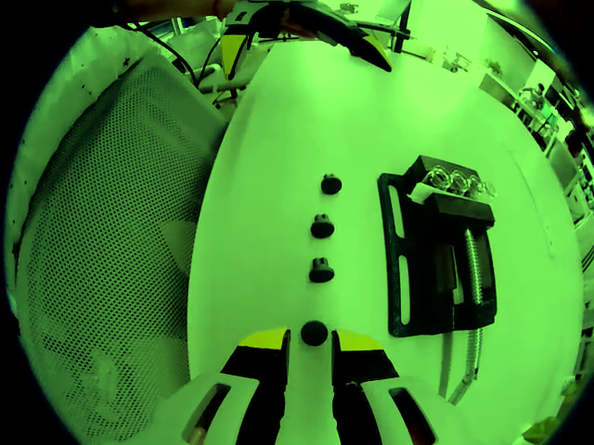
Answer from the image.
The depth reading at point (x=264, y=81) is 10.6 inches.
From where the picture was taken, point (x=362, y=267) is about 6.0 inches away.
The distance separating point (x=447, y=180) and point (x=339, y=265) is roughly 4.5 inches.
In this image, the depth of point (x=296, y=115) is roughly 8.7 inches.
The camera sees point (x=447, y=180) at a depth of 4.9 inches.
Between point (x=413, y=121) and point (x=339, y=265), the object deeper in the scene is point (x=413, y=121).
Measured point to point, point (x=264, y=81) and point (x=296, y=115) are 5.8 inches apart.
